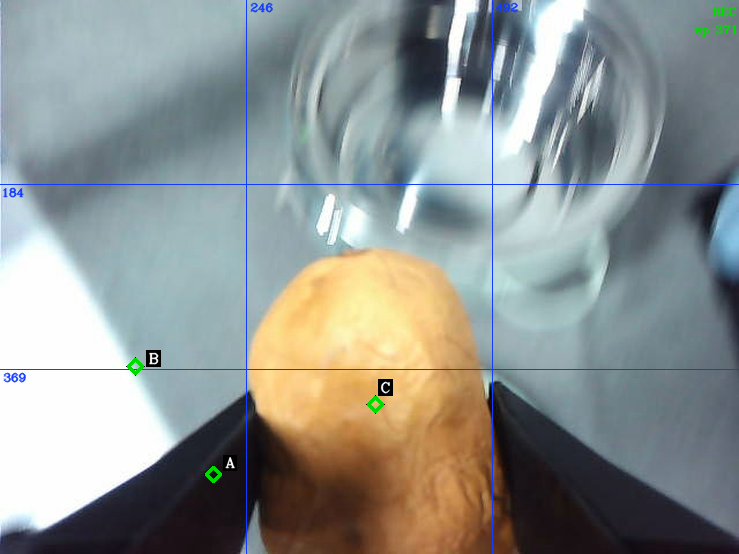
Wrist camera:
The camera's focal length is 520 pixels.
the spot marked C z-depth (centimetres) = 10
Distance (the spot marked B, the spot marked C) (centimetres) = 41
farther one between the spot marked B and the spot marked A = spot marked B
